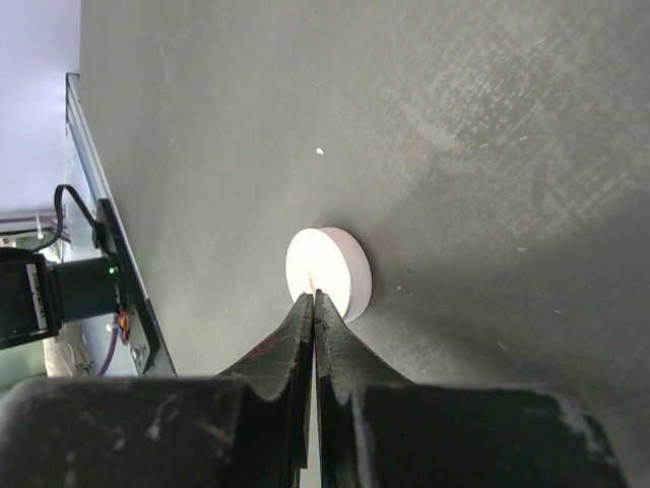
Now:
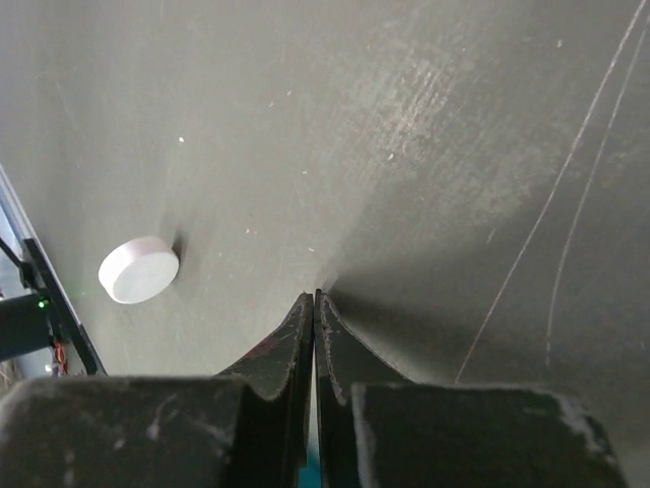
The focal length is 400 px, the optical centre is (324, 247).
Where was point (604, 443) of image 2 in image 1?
on the gripper
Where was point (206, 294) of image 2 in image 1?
hidden
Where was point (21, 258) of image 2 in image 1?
[95, 216]
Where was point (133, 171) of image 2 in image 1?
[242, 166]
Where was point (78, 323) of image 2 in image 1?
[145, 297]
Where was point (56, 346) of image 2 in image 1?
[121, 314]
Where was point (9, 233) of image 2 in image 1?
[85, 187]
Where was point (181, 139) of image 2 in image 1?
[319, 151]
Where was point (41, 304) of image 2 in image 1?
[111, 270]
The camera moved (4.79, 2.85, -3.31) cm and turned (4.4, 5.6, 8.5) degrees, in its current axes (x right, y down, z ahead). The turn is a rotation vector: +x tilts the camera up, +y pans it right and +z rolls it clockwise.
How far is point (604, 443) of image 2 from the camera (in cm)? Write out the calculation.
Same point in image 1: it moves with the camera, so can't triangulate
Estimated depth ≈ 3.1 cm
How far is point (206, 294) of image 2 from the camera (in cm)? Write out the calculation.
Same point in image 1: hidden, so can't triangulate
Estimated depth ≈ 21.3 cm
